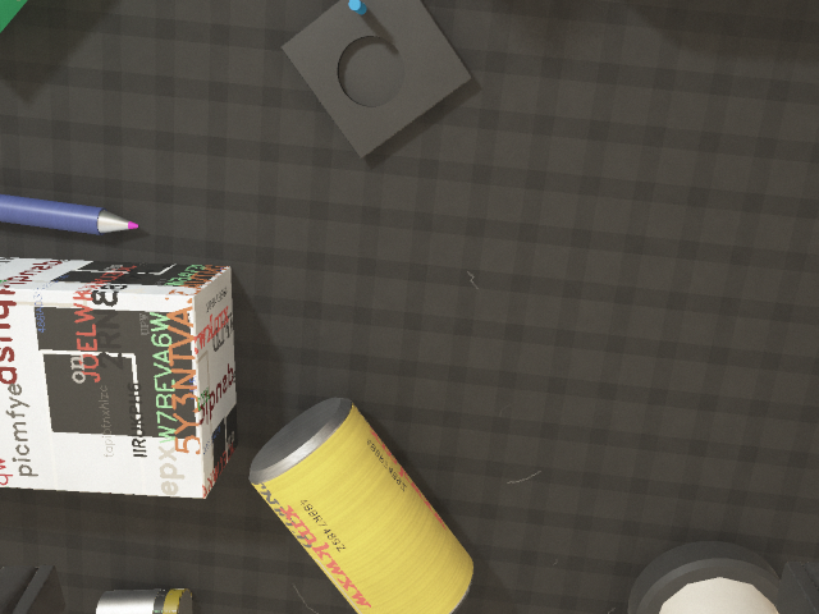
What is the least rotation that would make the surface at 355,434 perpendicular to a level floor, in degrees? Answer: about 21 degrees
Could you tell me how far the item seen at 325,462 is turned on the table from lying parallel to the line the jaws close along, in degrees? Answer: about 55 degrees
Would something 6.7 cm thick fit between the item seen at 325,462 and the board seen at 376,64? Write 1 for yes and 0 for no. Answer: 1
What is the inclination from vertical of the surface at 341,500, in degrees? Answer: about 70 degrees
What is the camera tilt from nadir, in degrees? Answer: about 17 degrees
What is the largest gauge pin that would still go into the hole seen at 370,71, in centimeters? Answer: about 3.3 cm
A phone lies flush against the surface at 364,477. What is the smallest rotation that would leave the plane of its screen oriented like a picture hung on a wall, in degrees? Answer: about 42 degrees
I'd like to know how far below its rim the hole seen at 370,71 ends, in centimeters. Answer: about 0.6 cm
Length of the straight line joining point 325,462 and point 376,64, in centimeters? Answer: about 19.6 cm
